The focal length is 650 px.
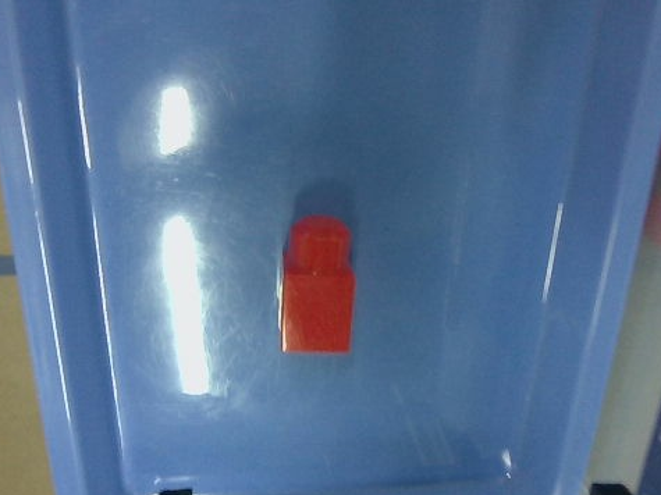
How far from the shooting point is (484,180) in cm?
29.5

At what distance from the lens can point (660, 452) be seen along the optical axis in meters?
0.256

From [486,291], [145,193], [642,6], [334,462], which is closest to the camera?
[642,6]

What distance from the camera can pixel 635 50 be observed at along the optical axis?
0.255 m

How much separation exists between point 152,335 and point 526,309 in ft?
0.601

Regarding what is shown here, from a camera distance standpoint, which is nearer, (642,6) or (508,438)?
(642,6)

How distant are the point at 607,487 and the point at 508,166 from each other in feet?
0.592

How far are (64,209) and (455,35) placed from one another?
0.178 m

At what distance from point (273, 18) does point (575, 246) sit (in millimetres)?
168

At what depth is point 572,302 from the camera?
11.86 inches

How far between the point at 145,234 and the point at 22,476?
0.485ft

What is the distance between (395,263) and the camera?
1.004 ft

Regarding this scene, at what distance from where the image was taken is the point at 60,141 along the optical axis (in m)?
0.263

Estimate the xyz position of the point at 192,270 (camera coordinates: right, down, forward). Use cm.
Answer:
(-6.3, 1.1, 29.8)

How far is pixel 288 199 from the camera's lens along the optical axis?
291 millimetres

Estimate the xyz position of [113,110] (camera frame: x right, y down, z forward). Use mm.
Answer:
(-90, -57, 270)

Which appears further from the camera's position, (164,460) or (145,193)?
(164,460)

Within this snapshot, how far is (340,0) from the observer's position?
0.865ft

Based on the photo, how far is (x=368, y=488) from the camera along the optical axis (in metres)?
0.351

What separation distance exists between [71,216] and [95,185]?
0.66 inches

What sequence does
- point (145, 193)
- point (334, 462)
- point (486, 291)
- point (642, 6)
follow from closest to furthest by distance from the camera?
point (642, 6) < point (145, 193) < point (486, 291) < point (334, 462)

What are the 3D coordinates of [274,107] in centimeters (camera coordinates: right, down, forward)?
(-2.4, -5.9, 27.6)

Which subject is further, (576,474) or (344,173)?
(576,474)
